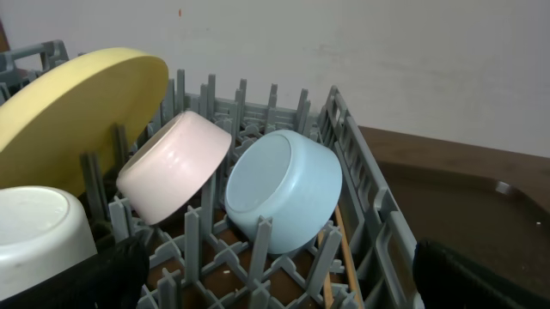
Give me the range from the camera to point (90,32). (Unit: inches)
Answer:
about 21.4 in
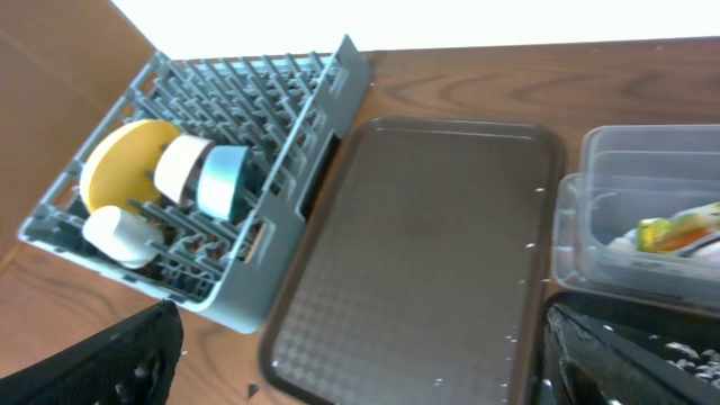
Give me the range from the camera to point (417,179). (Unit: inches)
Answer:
about 19.9 in
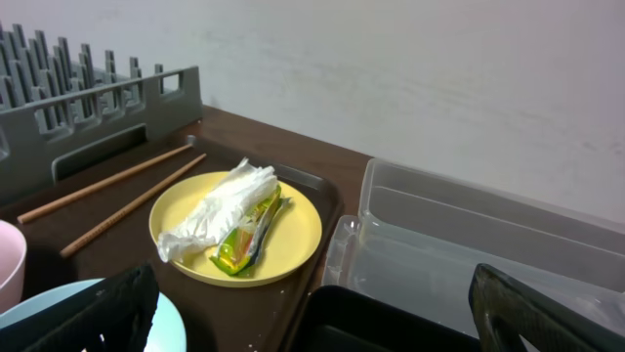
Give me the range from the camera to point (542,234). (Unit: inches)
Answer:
about 14.1 in
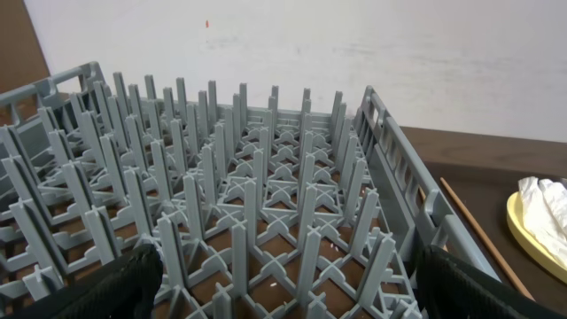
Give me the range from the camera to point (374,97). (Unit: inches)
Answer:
about 17.4 in
